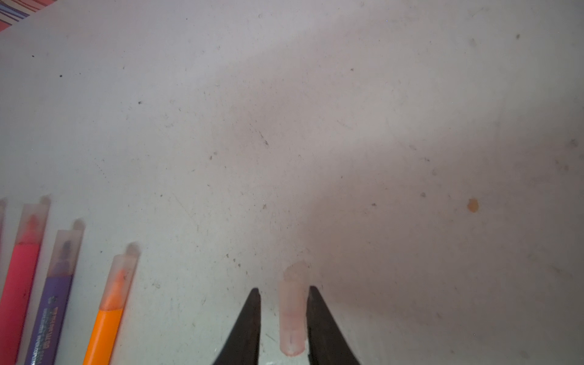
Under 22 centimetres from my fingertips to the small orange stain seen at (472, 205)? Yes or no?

Yes

